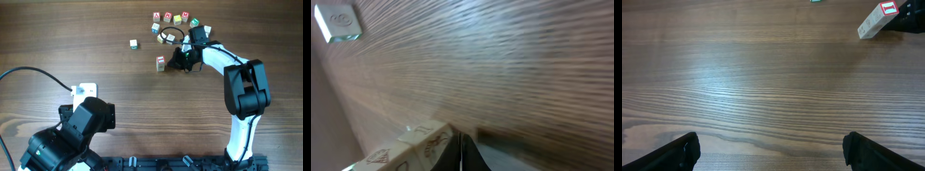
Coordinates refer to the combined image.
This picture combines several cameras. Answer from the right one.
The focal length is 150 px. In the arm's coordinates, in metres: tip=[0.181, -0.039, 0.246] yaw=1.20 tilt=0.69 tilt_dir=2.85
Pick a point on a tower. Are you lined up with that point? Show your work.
Tower: pixel (877, 20)
Spot straight below the gripper: (781, 127)
Offset right in the picture ≈ 0.197 m
Offset up in the picture ≈ 0.212 m
Picture right, in the arm's axes = (cos(yaw), sin(yaw)) = (cos(1.20), sin(1.20)) = (0.362, 0.932)
Picture up, in the arm's axes = (-sin(yaw), cos(yaw)) = (-0.932, 0.362)
Move = offset right * picture right + offset up * picture up = 0.197 * (0.362, 0.932) + 0.212 * (-0.932, 0.362) = (-0.126, 0.260) m
Goal = tip + move = (0.181, -0.039) + (-0.126, 0.260) = (0.055, 0.221) m
Length of the move = sqrt((-0.126)^2 + 0.260^2) = 0.289 m
Lined up (within 0.02 m)? 0.289 >= 0.02, so no
